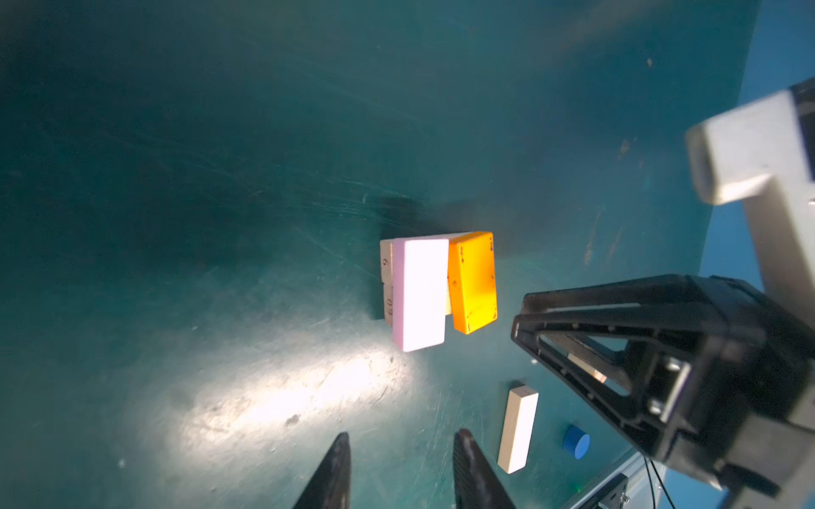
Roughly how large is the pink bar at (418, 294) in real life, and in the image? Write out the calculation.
Physical size ≈ 6.0 cm
Opposite edges: (416, 349), (421, 238)
Size in the image = sqrt((421 - 416)^2 + (349 - 238)^2) = 111 px
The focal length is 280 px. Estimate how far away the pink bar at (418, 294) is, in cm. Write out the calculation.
Distance = focal length * physical size / size in the image = 280 * 6.0 / 111 = 15.1 cm
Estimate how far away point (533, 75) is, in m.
0.212
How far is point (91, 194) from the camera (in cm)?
11.1
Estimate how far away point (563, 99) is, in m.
0.231
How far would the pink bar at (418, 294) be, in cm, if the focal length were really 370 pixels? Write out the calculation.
Distance = focal length * physical size / size in the image = 370 * 6.0 / 111 = 20.0 cm
